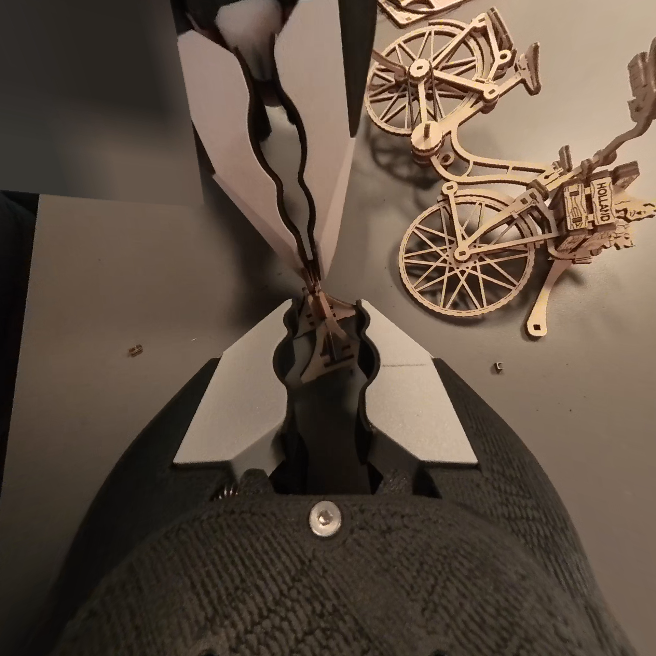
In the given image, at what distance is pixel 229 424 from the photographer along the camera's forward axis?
0.072 metres

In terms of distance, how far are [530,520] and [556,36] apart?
0.328 meters

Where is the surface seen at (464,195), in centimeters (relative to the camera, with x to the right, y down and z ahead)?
(7.5, -7.3, 15.1)

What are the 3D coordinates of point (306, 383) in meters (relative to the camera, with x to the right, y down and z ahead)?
(-0.011, 0.029, 0.145)

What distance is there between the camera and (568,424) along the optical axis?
12.9cm

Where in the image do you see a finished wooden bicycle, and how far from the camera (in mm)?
(468, 255), 144 mm

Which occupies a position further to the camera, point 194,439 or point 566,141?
point 566,141

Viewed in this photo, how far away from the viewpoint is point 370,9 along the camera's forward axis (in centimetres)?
9.4

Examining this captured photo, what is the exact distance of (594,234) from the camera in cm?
11.9

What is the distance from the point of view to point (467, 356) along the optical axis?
0.142 metres

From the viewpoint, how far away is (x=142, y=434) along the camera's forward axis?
2.77 inches

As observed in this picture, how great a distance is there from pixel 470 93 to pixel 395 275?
0.109 m

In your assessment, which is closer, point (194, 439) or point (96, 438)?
point (194, 439)

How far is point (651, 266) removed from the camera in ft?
0.487

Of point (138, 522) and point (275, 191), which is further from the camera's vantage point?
point (275, 191)

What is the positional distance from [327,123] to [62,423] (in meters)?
0.200

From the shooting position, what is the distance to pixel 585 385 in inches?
5.25

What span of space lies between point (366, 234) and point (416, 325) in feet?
0.212
